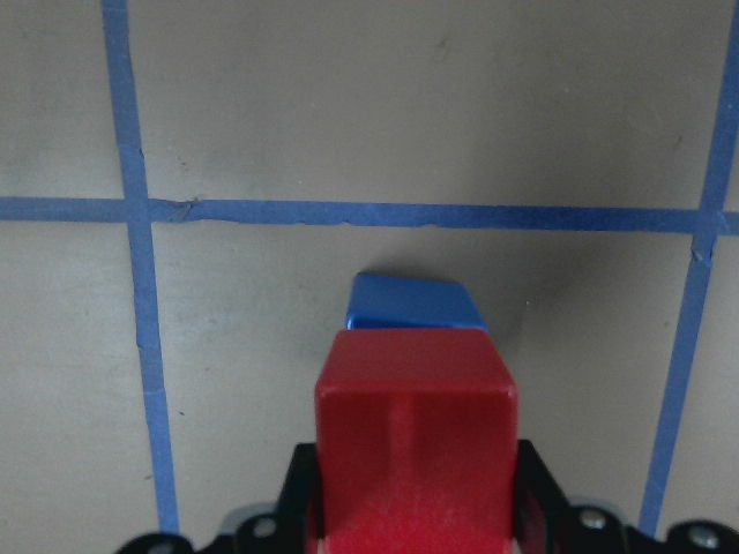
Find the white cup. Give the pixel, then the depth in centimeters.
can't see any white cup

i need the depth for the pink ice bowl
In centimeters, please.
not in the image

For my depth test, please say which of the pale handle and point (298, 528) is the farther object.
no pale handle in this image

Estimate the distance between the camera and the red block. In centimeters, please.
approx. 13.6 centimeters

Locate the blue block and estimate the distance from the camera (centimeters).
(410, 302), 20.1 centimeters

